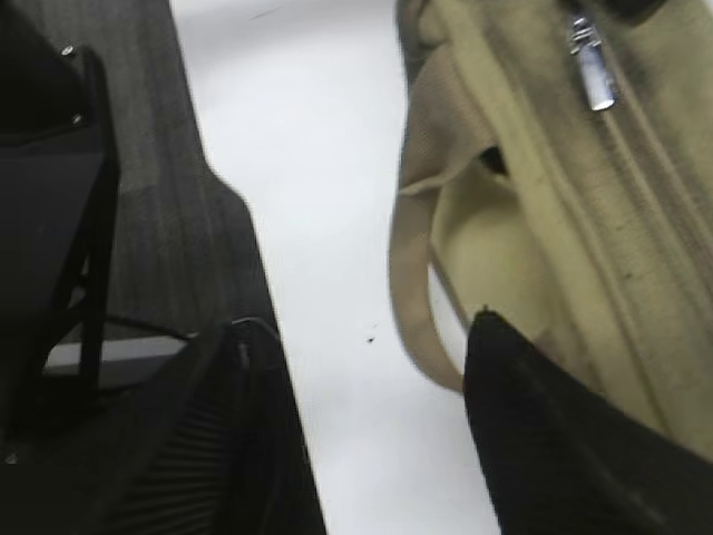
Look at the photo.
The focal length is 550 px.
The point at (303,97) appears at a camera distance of 45.6 centimeters.
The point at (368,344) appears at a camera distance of 37.9 centimeters.
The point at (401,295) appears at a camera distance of 32.3 centimeters.
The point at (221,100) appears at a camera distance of 47.1 centimeters.
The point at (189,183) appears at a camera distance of 146.0 centimeters.
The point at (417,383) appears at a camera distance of 36.4 centimeters.
